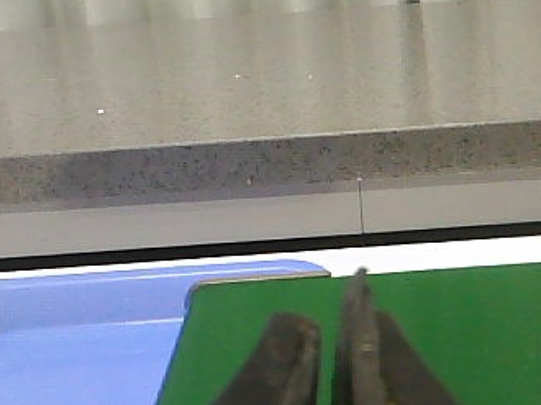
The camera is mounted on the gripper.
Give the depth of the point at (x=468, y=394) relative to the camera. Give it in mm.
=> 333 millimeters
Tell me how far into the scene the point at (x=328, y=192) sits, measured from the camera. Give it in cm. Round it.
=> 62 centimeters
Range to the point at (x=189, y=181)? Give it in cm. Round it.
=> 62 centimeters
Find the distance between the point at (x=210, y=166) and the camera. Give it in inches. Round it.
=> 24 inches
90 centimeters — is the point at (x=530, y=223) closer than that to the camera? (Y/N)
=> Y
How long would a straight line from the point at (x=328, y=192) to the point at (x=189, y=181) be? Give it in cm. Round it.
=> 11 centimeters
